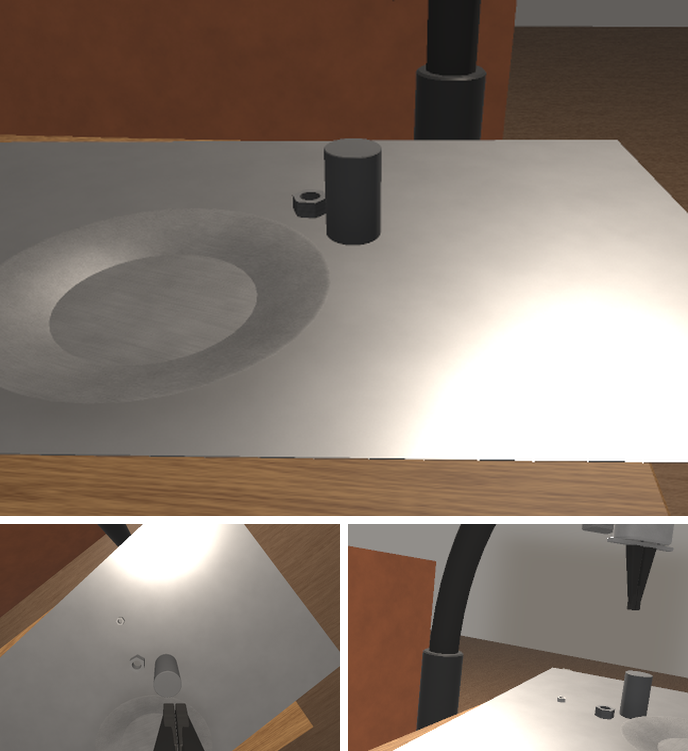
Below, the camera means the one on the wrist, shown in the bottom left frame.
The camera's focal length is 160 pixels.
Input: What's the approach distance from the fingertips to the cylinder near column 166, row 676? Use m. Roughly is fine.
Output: Close to 0.10 m.
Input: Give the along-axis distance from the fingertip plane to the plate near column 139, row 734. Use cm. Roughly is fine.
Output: Approximately 16 cm.
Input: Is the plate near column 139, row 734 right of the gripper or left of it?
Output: Easy: left.
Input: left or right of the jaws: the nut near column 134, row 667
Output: Hmm, left.
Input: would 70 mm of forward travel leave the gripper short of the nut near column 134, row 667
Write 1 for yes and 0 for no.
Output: 1
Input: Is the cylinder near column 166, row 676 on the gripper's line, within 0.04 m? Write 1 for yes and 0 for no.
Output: 1
